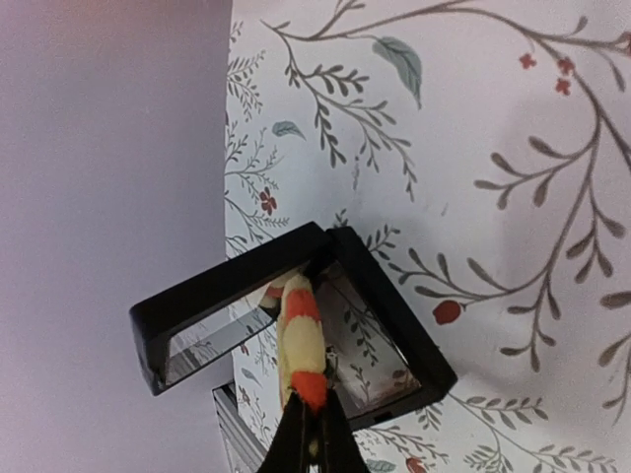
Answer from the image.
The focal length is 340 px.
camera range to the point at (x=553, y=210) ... 6.6 cm
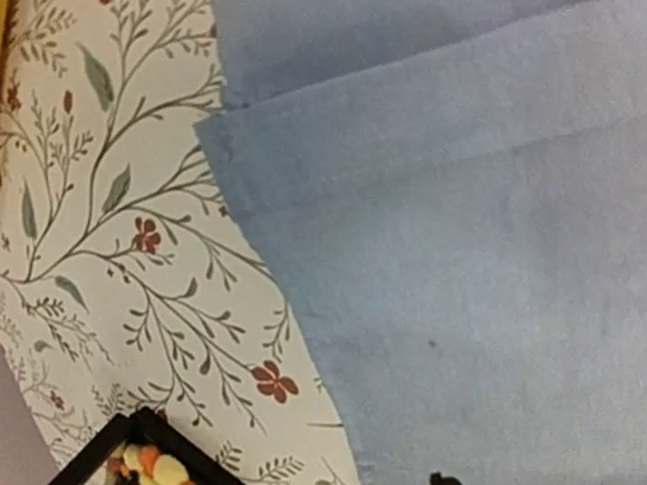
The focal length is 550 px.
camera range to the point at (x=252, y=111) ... 15.1 cm
